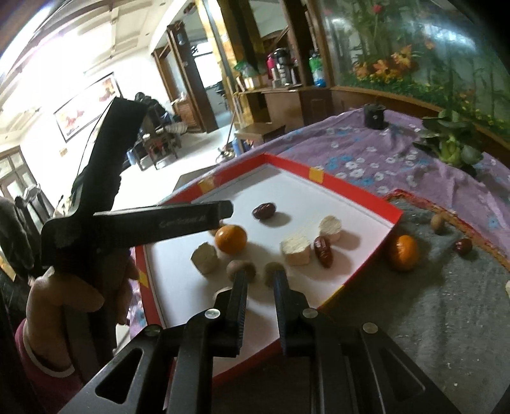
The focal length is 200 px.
Prompt: Can you tell me if the orange seen at (231, 239) is too wide for a gripper that opens to 5 centimetres?
Response: no

Prompt: To reach the wrinkled dark red date seen at (321, 243), which way would the orange seen at (231, 239) need to slide across the image, right or left?
Response: right

